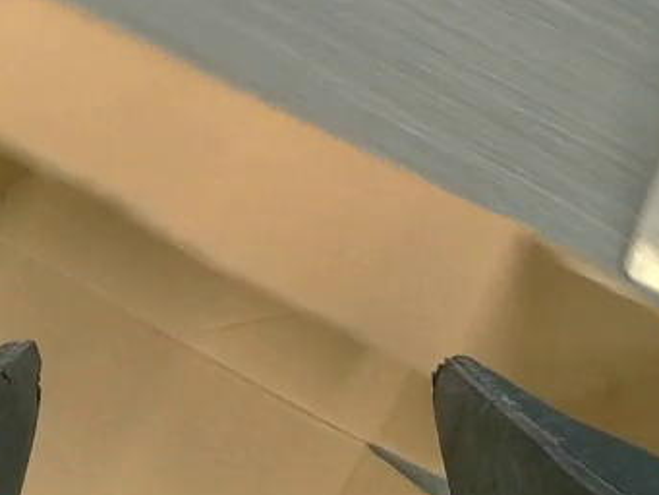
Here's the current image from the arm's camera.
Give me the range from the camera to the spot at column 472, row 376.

about 13.1 centimeters

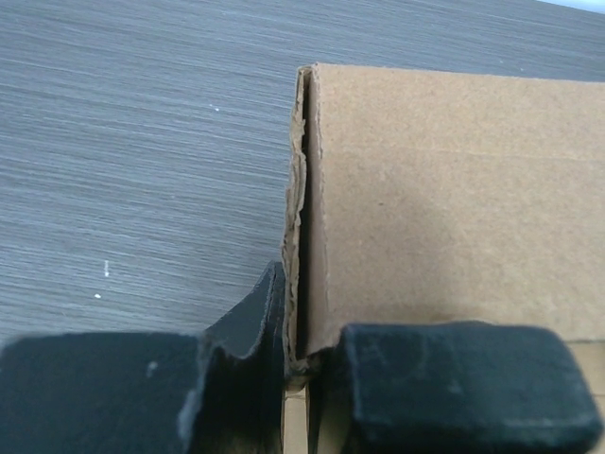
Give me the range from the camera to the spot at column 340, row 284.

about 6.8 centimeters

